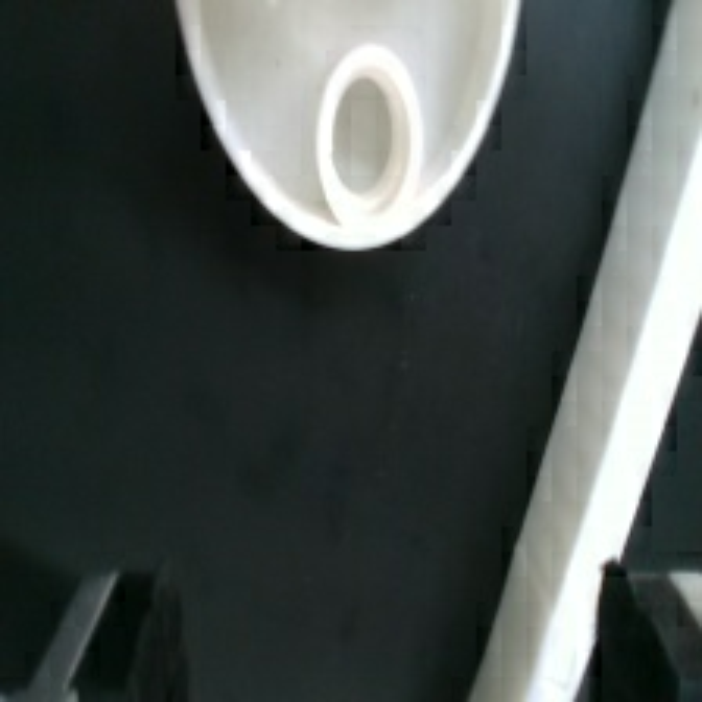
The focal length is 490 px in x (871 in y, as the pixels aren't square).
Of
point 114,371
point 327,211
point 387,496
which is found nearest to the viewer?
point 327,211

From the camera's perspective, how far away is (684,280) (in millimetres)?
174

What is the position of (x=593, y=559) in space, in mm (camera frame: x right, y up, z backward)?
(90, -45, -188)

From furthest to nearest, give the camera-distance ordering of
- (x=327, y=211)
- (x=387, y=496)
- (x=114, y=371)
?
1. (x=387, y=496)
2. (x=114, y=371)
3. (x=327, y=211)

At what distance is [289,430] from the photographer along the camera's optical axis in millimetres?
194

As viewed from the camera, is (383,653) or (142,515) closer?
(142,515)

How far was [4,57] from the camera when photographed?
0.518 ft

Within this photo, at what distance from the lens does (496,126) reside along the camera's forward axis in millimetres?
186

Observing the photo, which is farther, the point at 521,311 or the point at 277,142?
the point at 521,311

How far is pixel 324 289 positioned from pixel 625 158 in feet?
0.40

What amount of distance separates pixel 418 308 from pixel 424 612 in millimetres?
79

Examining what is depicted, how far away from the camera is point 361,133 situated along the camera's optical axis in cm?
17.0

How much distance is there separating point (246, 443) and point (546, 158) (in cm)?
13.2

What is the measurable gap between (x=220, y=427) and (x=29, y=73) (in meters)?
0.09

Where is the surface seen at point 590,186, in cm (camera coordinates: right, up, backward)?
(9.2, 3.5, -19.5)

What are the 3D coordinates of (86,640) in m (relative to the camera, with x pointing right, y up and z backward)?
(-0.037, -0.023, -0.069)

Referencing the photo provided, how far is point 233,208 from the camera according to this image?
17.7cm

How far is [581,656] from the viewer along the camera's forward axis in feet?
0.64

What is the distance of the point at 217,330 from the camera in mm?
183

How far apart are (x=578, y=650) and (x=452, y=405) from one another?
7.1cm

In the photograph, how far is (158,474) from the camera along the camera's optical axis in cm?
18.9

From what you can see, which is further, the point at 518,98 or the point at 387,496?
the point at 387,496

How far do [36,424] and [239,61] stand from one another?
10.5 centimetres
